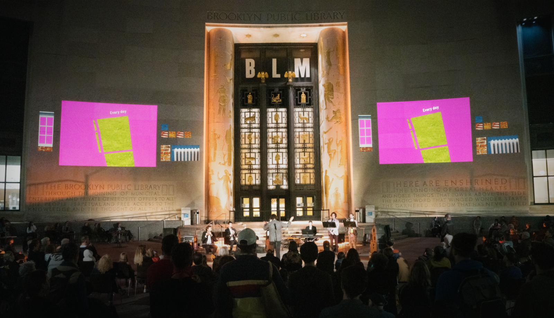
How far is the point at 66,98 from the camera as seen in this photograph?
22016 mm

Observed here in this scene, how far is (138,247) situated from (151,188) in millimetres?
13842

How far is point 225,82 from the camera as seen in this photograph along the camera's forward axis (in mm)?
24141

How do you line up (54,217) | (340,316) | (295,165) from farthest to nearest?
(295,165)
(54,217)
(340,316)

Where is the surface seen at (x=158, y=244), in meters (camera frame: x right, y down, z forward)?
(-5.59, 4.03, 19.75)

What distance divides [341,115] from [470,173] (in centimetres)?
751

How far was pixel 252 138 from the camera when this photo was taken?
2548 centimetres

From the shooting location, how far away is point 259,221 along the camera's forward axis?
24.6 metres

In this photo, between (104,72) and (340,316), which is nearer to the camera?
(340,316)

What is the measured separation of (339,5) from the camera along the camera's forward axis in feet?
79.5

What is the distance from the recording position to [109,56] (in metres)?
22.8

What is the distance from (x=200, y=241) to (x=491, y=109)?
16644 mm

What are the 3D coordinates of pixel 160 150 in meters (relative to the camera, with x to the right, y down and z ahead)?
(-6.44, -0.49, 23.16)

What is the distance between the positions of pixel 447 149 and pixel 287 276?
18.8 m

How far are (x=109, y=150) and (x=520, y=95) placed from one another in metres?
22.0

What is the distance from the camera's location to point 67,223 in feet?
64.5

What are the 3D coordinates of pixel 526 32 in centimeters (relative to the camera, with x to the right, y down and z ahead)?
(1366, -694, 2295)

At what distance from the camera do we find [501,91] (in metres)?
22.4

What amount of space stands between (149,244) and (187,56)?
10677 millimetres

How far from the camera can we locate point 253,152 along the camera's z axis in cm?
2538

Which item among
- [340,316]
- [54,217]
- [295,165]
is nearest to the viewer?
[340,316]

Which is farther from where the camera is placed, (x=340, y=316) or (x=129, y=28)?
(x=129, y=28)

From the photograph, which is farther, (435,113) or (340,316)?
(435,113)
